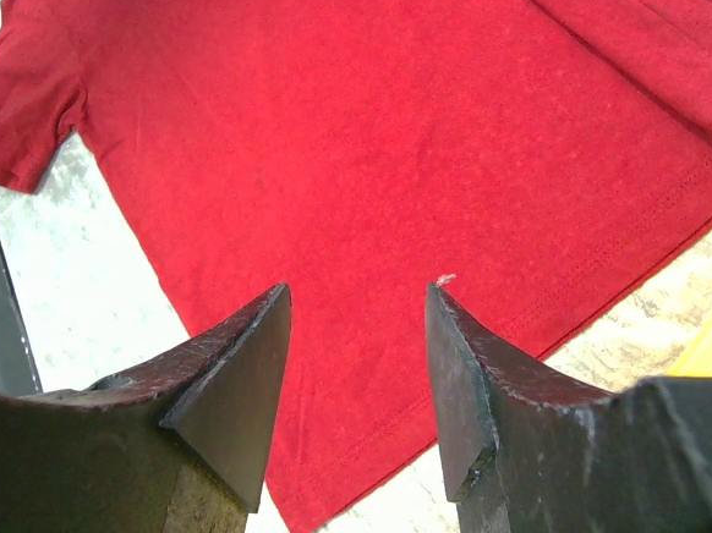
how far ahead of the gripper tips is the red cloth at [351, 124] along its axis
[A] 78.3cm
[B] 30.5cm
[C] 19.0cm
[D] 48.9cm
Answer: C
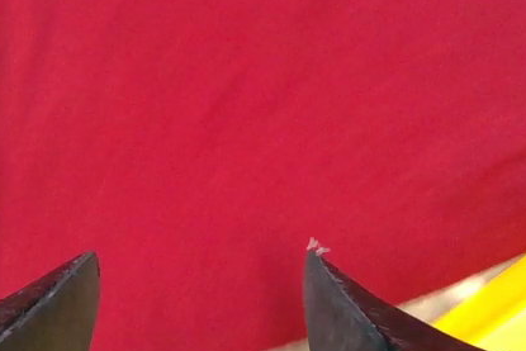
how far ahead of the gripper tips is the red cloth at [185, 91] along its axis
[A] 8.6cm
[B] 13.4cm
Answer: B
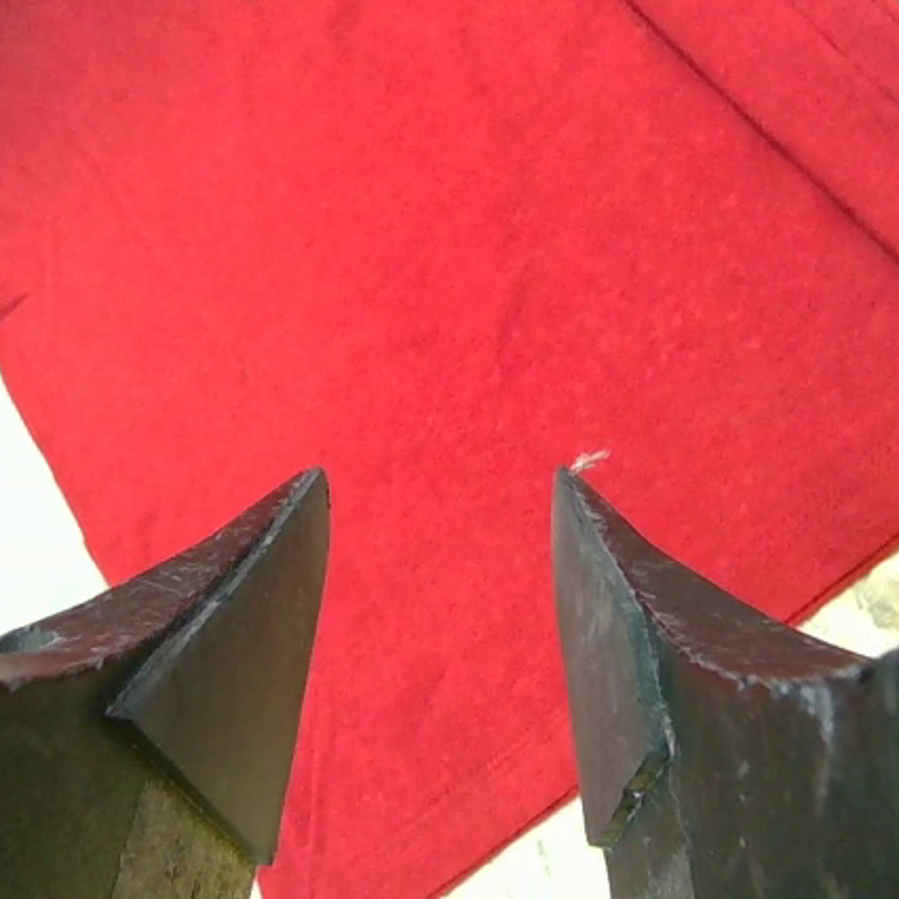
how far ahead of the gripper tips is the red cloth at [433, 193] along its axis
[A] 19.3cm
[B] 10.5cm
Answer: A
